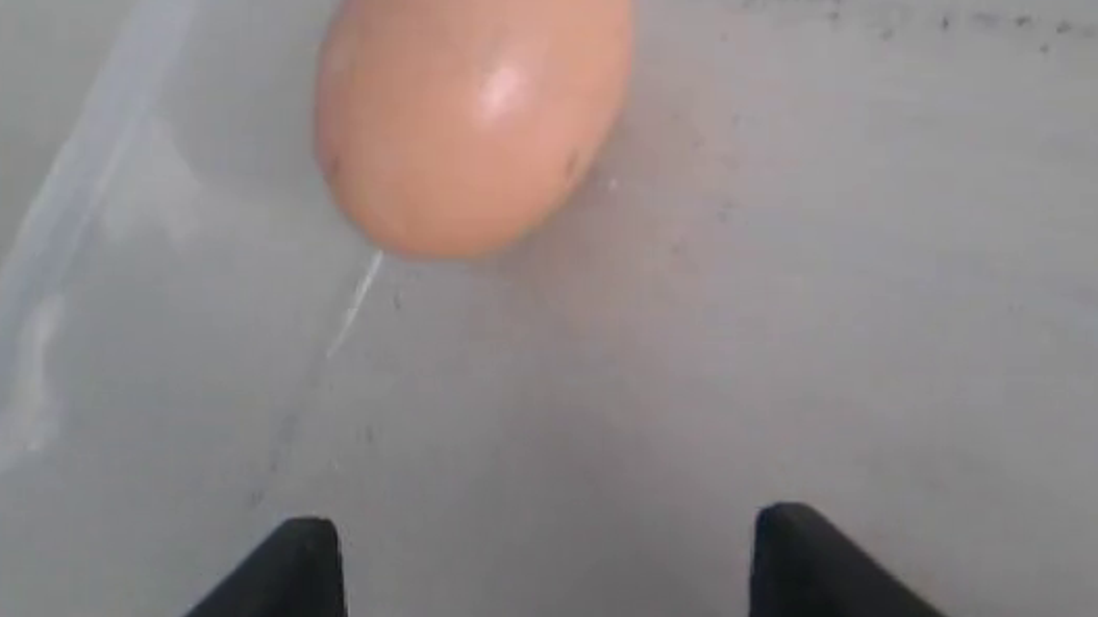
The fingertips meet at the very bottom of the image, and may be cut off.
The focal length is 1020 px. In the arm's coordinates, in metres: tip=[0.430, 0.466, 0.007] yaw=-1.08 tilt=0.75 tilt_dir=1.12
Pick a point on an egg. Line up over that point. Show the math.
Egg: at (478, 48)
Spot straight below the gripper: (642, 586)
Gap right in the image ≈ -0.006 m
Gap up in the image ≈ 0.065 m
Image right, in the arm's axes = (cos(yaw), sin(yaw)) = (cos(-1.08), sin(-1.08)) = (0.471, -0.882)
Image up, in the arm's axes = (-sin(yaw), cos(yaw)) = (0.882, 0.471)
Move = gap right × image right + gap up × image up = -0.006 × (0.471, -0.882) + 0.065 × (0.882, 0.471) = (0.055, 0.036) m
Goal = tip + move = (0.430, 0.466) + (0.055, 0.036) = (0.485, 0.502) m
Length of the move = √(0.055² + 0.036²) = 0.066 m
Lined up to begin with (within 0.02 m)? 0.066 ≥ 0.02, so no
